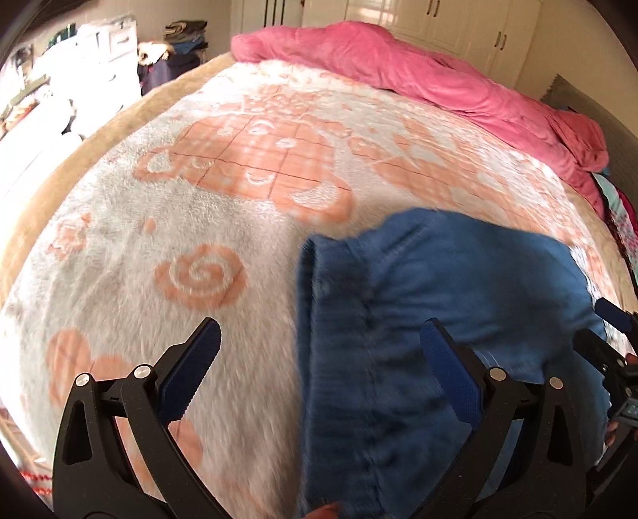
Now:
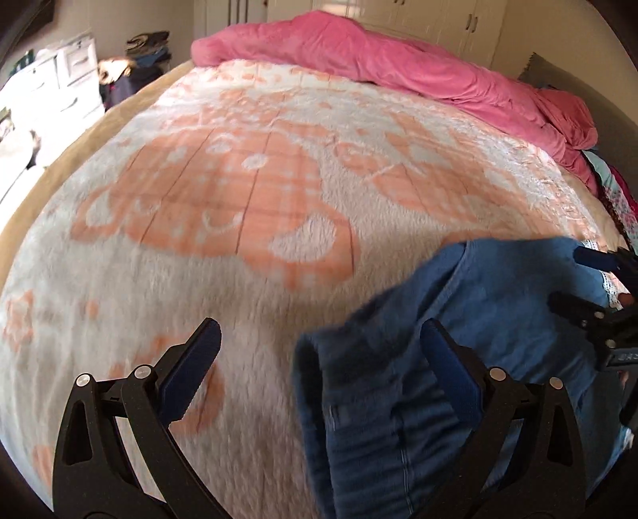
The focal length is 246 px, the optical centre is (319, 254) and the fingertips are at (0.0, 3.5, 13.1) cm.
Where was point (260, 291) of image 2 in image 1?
[282, 221]
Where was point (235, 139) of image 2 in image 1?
[271, 125]
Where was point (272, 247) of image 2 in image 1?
[293, 197]
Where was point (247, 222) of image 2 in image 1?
[277, 180]
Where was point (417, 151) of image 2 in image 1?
[417, 150]
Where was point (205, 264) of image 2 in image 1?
[246, 202]
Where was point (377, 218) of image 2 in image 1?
[371, 189]
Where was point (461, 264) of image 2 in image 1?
[427, 222]
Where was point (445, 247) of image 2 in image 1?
[415, 210]
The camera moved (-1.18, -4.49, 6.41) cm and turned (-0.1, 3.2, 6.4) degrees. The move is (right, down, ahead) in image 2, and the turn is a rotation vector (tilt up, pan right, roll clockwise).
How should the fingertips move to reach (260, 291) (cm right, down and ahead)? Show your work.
Match in image 1: (282, 221)
Lens distortion: small
Corrected for the turn = (282, 221) rotated by (0.1, -3.2, -6.4) degrees = (264, 225)
Parallax in y = 225 − 291 = -66 px
Pixels from centre = 225 − 254 = -29 px
Depth = (focal length × move down − pixels from centre × move ahead) / parallax = (246 × (-4.49) − (-29) × 6.41) / (-66) = (-1104.54 − (-185.89)) / (-66) = -918.65 / (-66) = 13.9 cm
Right of the camera = (x − centre x) × depth / focal length = (260 − 319) × 13.9 / 246 = -3.3 cm
Down from the camera = (y − centre y) × depth / focal length = (291 − 254) × 13.9 / 246 = 2.1 cm
From the fingertips = (right, down, depth) − fingertips = (-3.3, 2.1, 13.9) − (0.0, 3.5, 13.1) = (-3.3, -1.4, 0.8) cm
Is that point where the fingertips would close? maybe
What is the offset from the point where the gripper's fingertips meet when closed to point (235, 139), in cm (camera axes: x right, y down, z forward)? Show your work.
Match in image 1: (271, 125)
Lens distortion: too large to triangulate
Depth by eye ≈ 23.2 cm
Right of the camera ≈ -9.1 cm
Down from the camera ≈ -12.4 cm
From the fingertips = (right, down, depth) − fingertips = (-9.1, -12.4, 23.2) − (0.0, 3.5, 13.1) = (-9.1, -15.9, 10.1) cm
Is that point where the fingertips would close? no
